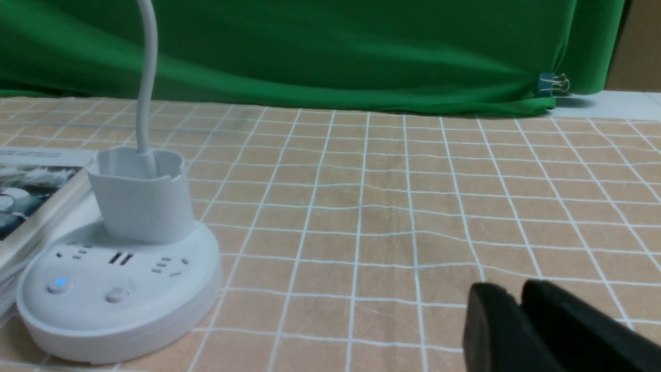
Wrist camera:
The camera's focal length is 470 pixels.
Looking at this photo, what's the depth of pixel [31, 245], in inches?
Around 14.2 inches.

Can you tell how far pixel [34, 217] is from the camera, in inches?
Around 14.4 inches.

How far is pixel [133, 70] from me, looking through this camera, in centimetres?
Around 64.0 centimetres.

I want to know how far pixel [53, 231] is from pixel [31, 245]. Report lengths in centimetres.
Around 2.2 centimetres.

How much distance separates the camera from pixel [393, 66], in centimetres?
Around 58.3 centimetres.

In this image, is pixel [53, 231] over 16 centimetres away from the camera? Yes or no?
Yes.

